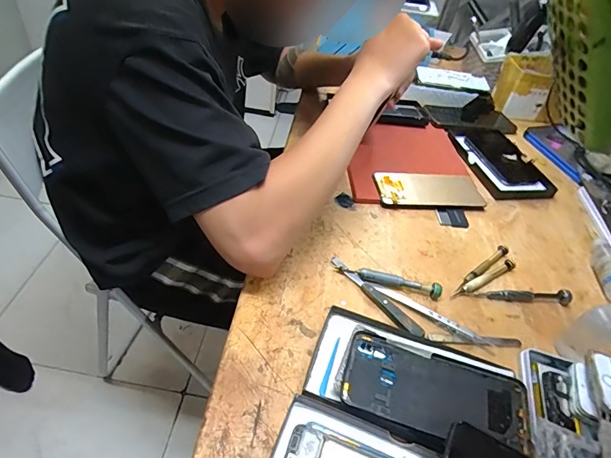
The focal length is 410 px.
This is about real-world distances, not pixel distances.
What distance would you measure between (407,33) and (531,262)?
33.2cm

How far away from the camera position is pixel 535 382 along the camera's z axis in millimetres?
414

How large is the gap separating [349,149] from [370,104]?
6.7 centimetres

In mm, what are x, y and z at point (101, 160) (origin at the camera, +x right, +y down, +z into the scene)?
(-267, -90, 518)

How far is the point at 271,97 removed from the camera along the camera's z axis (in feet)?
6.403

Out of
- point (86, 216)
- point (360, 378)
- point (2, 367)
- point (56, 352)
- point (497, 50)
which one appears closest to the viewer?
point (360, 378)

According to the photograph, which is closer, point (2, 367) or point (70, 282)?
point (2, 367)

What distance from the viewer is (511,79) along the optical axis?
796mm

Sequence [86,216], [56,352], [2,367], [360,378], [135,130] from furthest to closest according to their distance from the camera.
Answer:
1. [56,352]
2. [2,367]
3. [86,216]
4. [135,130]
5. [360,378]

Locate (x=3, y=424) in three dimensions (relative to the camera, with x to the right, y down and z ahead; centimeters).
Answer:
(-69.2, 44.9, 89.6)

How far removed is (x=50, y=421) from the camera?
0.936 meters

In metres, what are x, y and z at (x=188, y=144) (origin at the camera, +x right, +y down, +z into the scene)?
(-0.119, -0.086, 0.407)

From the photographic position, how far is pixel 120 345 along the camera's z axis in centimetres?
104.1

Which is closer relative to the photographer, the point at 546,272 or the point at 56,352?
the point at 546,272

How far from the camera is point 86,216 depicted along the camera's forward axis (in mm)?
596

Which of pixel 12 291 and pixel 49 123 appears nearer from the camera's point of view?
pixel 49 123

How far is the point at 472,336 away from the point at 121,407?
2.956 feet

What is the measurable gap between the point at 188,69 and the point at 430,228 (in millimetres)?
369

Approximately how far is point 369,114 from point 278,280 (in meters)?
0.226

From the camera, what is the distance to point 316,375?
391 mm

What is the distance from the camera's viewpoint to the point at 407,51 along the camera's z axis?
19.47 inches

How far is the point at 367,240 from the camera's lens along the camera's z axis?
54.0 centimetres

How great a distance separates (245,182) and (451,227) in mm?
314
